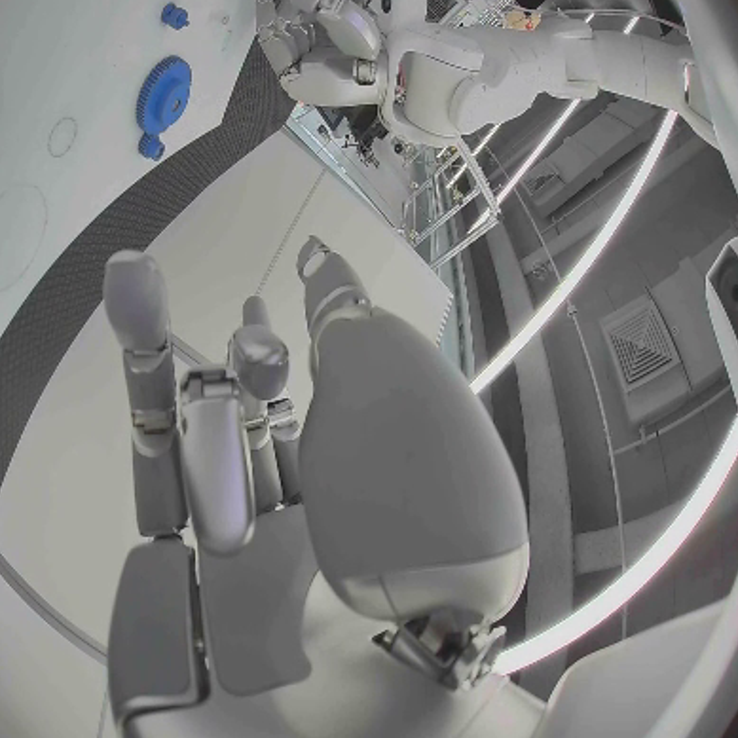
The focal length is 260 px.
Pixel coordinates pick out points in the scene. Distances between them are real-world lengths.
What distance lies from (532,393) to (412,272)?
1456 millimetres

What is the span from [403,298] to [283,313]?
0.600 meters

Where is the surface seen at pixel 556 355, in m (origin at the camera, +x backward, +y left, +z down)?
(-1.904, -1.621, -0.067)

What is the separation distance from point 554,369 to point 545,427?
16.35 inches

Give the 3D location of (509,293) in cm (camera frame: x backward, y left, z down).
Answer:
(-233.2, -141.7, -57.7)

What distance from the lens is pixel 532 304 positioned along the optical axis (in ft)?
6.911

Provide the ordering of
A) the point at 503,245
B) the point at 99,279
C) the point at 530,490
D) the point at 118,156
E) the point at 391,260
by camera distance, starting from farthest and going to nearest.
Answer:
the point at 503,245, the point at 530,490, the point at 391,260, the point at 99,279, the point at 118,156

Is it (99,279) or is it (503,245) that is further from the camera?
(503,245)

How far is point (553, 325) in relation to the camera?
197.8 cm

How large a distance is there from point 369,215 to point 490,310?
1.803 m

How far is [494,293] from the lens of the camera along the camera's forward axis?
8.042 feet

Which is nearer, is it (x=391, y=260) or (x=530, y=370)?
(x=391, y=260)

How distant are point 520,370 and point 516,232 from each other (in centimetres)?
134.2

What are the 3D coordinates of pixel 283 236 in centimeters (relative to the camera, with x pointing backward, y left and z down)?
(-95.0, 34.3, -43.8)

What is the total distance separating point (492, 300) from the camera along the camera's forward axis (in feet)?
8.036

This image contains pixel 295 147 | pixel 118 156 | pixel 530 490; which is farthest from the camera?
pixel 530 490

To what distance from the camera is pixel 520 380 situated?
2084mm

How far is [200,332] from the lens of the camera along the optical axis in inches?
32.79

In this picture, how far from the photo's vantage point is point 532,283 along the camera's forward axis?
90.41 inches

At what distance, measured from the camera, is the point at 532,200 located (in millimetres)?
2391

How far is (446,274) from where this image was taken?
102.52 inches

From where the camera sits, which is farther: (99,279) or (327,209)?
(327,209)

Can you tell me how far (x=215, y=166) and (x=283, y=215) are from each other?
2.070ft
